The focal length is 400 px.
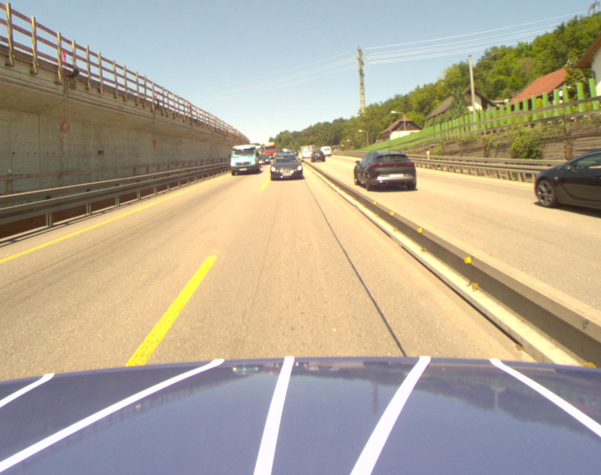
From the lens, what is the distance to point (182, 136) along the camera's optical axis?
32682mm

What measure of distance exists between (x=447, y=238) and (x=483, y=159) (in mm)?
16158

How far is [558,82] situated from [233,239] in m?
52.9

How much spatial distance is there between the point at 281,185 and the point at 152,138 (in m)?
11.8

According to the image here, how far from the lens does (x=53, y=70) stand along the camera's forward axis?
13.1 metres

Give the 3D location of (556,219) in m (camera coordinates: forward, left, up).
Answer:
(9.08, -5.60, 0.45)

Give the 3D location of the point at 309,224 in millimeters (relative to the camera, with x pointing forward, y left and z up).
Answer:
(9461, -199, 360)

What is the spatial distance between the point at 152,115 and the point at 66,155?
8231 mm

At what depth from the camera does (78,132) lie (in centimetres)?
1673

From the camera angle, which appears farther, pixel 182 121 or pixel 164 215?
pixel 182 121

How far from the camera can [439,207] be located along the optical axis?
1137cm

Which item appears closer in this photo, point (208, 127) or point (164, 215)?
point (164, 215)

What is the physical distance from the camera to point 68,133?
14.0m

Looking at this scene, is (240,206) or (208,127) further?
(208,127)

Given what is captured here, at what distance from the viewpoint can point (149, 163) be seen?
2562 cm

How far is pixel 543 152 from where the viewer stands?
16630mm

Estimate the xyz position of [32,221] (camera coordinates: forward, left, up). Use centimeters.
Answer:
(859, 581, 37)

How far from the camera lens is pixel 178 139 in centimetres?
3217

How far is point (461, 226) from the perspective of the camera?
8835 mm

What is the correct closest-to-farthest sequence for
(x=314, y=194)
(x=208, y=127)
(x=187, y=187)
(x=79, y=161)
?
(x=314, y=194) → (x=79, y=161) → (x=187, y=187) → (x=208, y=127)

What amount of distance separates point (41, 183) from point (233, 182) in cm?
1029

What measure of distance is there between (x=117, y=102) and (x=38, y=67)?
19.5 feet

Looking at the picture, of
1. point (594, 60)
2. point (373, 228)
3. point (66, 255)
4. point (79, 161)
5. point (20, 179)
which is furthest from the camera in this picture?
point (594, 60)
